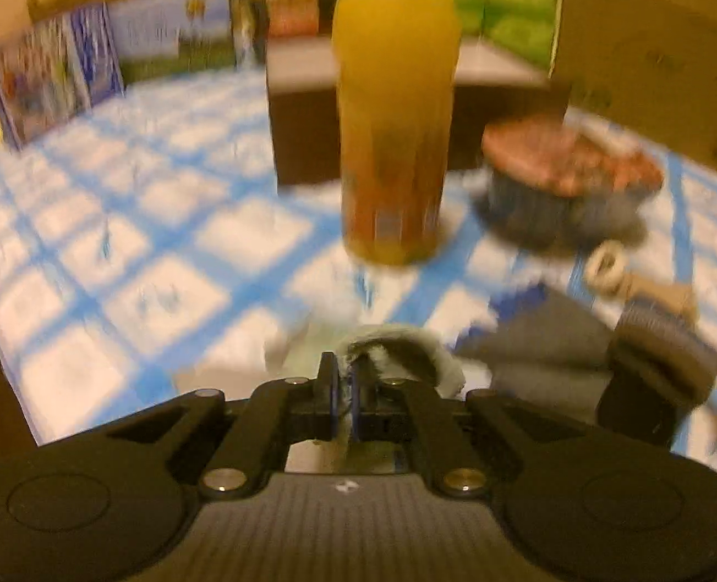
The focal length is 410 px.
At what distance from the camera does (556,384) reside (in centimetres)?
23.7

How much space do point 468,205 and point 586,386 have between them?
0.230 m

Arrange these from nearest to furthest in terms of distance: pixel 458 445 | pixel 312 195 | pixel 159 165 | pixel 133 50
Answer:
1. pixel 458 445
2. pixel 312 195
3. pixel 159 165
4. pixel 133 50

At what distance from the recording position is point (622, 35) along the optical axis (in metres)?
0.460

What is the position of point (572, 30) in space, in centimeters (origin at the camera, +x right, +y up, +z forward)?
(36.2, 42.5, 51.2)

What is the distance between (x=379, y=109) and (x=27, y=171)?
60.4 cm

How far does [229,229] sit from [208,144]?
0.199 m

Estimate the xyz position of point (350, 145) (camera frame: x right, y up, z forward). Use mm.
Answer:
(-5, 101, 274)

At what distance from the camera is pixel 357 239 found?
13.15 inches

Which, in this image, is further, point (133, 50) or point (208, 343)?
point (133, 50)

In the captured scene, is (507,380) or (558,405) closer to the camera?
(558,405)

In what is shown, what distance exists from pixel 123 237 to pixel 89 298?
8.4cm

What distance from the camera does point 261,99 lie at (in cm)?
60.5

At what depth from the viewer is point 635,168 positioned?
1.028 feet

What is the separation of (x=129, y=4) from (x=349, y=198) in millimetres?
745

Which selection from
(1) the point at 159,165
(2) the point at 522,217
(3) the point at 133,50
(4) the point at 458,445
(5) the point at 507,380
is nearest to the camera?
(4) the point at 458,445

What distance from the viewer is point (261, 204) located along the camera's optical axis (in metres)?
0.403

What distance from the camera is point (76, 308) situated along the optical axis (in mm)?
299

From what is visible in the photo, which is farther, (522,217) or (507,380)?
(522,217)

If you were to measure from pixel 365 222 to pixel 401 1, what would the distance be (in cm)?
16.7

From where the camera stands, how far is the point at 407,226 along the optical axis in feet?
1.022

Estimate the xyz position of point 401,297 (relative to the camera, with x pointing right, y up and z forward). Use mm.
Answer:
(34, -5, 322)

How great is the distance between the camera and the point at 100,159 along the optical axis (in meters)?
0.487
